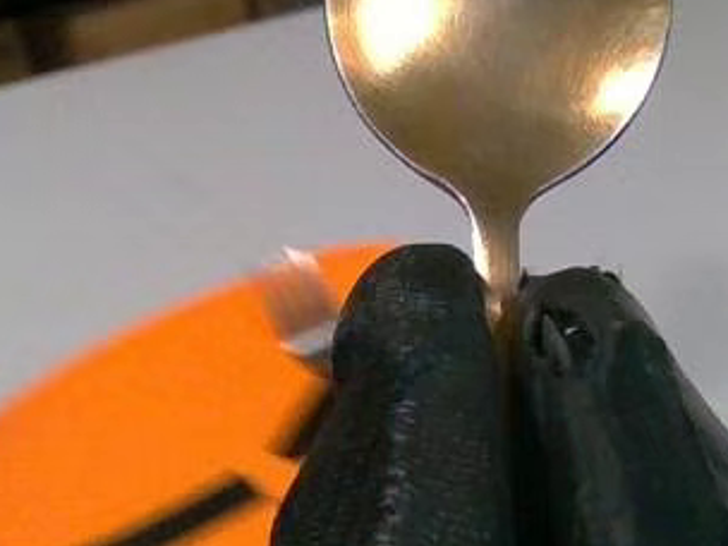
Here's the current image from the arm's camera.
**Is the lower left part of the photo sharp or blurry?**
Blurry

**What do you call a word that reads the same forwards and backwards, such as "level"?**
A word that reads the same in both directions is called a palindrome.

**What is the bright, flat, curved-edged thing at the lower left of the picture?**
An orange plate or round mat

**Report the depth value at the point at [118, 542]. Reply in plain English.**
Looking through the camera, the point at [118, 542] is about 277 mm away.

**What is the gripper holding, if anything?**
A gold-coloured spoon

